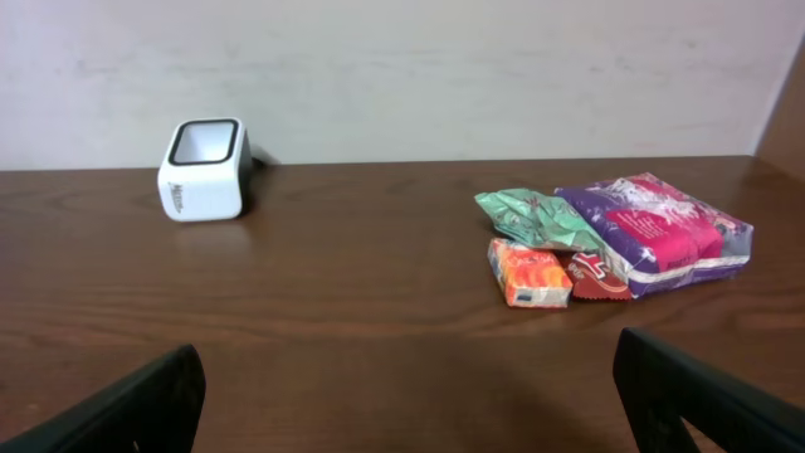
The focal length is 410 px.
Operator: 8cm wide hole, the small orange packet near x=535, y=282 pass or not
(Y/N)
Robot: Y
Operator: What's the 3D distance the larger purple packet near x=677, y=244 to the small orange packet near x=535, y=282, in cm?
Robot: 12cm
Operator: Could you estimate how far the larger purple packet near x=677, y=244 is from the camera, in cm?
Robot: 33cm
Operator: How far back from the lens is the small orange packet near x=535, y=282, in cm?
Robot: 33cm
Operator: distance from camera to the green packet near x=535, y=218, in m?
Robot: 0.37m
